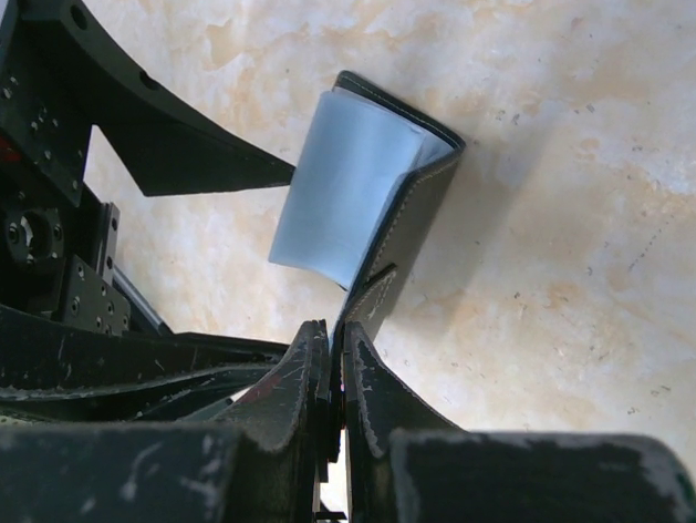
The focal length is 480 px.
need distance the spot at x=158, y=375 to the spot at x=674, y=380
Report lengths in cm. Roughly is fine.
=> Roughly 18 centimetres
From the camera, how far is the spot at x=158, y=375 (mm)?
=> Roughly 152 millimetres
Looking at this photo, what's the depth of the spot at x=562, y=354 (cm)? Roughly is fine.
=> Roughly 20 centimetres
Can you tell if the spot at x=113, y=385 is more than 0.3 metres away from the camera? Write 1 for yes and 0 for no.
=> 0
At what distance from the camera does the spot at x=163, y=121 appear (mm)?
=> Roughly 192 millimetres
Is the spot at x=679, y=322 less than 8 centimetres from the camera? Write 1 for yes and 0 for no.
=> 0
